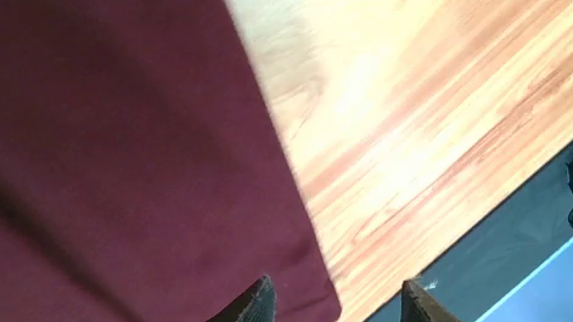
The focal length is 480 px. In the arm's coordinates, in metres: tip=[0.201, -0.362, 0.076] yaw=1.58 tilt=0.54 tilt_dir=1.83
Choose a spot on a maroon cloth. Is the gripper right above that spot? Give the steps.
Maroon cloth: pixel (121, 195)
Where the gripper would land: (261, 187)
Error right in the picture ≈ -0.050 m
Error up in the picture ≈ 0.016 m
Picture right, in the arm's axes = (cos(yaw), sin(yaw)) = (cos(1.58), sin(1.58)) = (-0.009, 1.000)
Picture up, in the arm's axes = (-sin(yaw), cos(yaw)) = (-1.000, -0.009)
Move = error right × picture right + error up × picture up = -0.050 × (-0.009, 1.000) + 0.016 × (-1.000, -0.009) = (-0.016, -0.050) m
Goal = tip + move = (0.201, -0.362) + (-0.016, -0.050) = (0.185, -0.412) m
Distance to move = √((-0.016)² + (-0.050)²) = 0.052 m
Lined up (within 0.02 m)? 0.052 ≥ 0.02, so no
